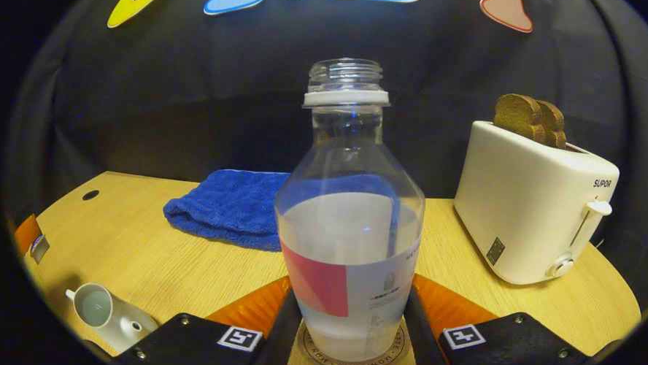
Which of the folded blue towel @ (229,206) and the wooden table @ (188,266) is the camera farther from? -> The folded blue towel
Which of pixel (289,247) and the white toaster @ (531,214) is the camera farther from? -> The white toaster @ (531,214)
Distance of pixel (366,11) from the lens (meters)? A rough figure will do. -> Around 0.24m
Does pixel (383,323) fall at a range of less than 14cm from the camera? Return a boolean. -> True
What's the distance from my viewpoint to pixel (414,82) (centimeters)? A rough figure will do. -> Around 28cm
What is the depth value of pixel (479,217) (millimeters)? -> Around 223mm
